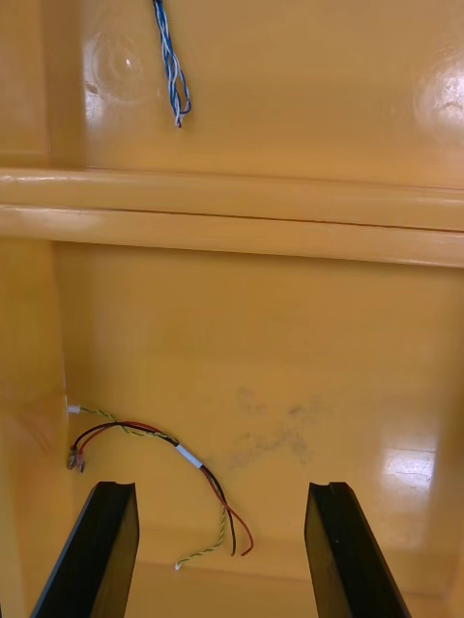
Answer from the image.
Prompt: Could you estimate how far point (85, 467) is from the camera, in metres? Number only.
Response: 0.287

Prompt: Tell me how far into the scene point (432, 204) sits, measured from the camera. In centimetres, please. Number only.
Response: 15.8

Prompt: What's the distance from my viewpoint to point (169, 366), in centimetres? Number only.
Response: 25.8

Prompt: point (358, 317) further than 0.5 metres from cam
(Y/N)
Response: N

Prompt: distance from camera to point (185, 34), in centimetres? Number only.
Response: 20.1

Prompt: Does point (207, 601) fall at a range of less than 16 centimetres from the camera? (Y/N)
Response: N

